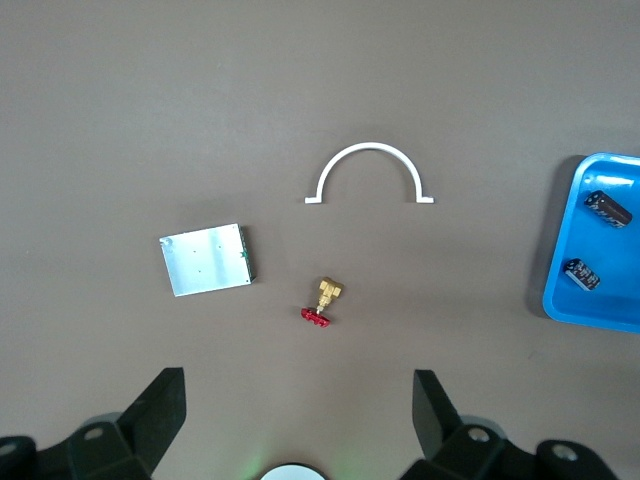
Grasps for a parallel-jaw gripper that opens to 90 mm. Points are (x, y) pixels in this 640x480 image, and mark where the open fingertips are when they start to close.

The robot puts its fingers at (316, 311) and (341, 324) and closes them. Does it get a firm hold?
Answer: No

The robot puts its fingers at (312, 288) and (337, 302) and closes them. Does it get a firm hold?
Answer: Yes

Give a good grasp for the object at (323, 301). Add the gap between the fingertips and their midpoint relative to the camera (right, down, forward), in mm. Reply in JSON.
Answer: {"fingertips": [[313, 295], [334, 304]], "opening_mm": 38, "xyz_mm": [1, 93, 645]}

